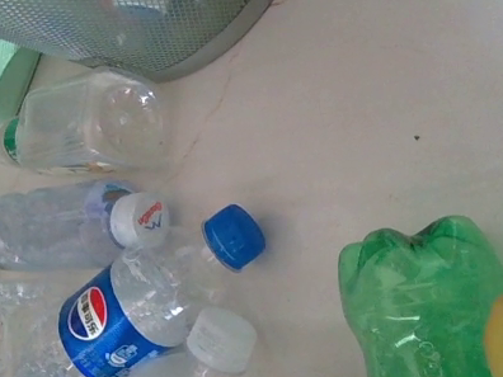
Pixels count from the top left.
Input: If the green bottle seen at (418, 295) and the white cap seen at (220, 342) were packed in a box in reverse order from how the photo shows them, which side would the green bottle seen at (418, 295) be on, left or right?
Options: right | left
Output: left
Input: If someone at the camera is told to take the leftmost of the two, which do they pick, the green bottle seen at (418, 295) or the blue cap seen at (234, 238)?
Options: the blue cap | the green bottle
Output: the blue cap
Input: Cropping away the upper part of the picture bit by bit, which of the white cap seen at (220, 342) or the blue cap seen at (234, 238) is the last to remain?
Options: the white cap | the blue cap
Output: the white cap
